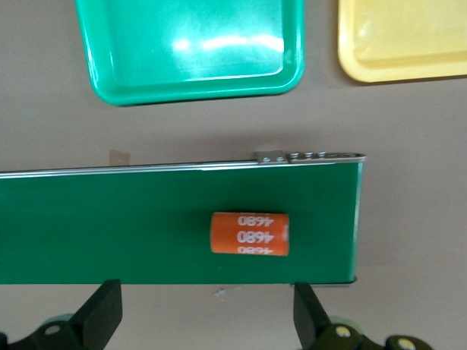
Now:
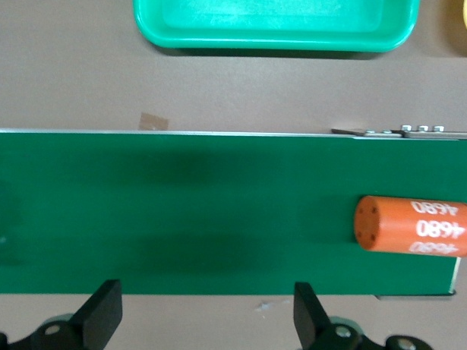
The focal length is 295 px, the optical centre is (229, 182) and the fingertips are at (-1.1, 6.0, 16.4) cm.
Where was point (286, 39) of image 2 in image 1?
[205, 91]
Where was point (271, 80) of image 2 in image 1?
[202, 118]
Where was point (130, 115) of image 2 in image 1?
[101, 152]
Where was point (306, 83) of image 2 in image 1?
[229, 117]
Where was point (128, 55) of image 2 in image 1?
[95, 109]
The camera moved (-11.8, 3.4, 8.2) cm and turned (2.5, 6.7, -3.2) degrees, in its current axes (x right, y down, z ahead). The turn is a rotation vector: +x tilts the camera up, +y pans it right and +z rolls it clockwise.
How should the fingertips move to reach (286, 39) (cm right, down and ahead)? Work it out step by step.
In image 1: (205, 91)
Lens distortion: small
With the camera's turn undone = (205, 91) rotated by (-2.5, -6.7, 3.2) degrees = (175, 101)
Shift in x = 175 - 286 = -111 px
Pixels from centre = 175 - 229 = -54 px
Depth = (focal length * move right - pixels from centre * move ahead) / shift = (295 * (-11.8) - (-54) * 8.2) / (-111) = (-3481 - (-442.8)) / (-111) = -3038.2 / (-111) = 27.4 cm
Right of the camera = (x - centre x) * depth / focal length = (286 - 229) * 27.4 / 295 = 5.3 cm
Down from the camera = (y - centre y) * depth / focal length = (39 - 182) * 27.4 / 295 = -13.3 cm
Offset = (right, down, depth) - fingertips = (5.3, -13.3, 27.4) - (-1.1, 6.0, 16.4) = (6.4, -19.3, 11.0) cm
Between the fingers? no
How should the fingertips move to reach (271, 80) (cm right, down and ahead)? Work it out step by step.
In image 1: (202, 118)
Lens distortion: small
With the camera's turn undone = (202, 118) rotated by (-2.5, -6.7, 3.2) degrees = (170, 128)
Shift in x = 170 - 271 = -101 px
Pixels from centre = 170 - 229 = -59 px
Depth = (focal length * move right - pixels from centre * move ahead) / shift = (295 * (-11.8) - (-59) * 8.2) / (-101) = (-3481 - (-483.8)) / (-101) = -2997.2 / (-101) = 29.7 cm
Right of the camera = (x - centre x) * depth / focal length = (271 - 229) * 29.7 / 295 = 4.2 cm
Down from the camera = (y - centre y) * depth / focal length = (80 - 182) * 29.7 / 295 = -10.3 cm
Offset = (right, down, depth) - fingertips = (4.2, -10.3, 29.7) - (-1.1, 6.0, 16.4) = (5.3, -16.3, 13.3) cm
Between the fingers? no
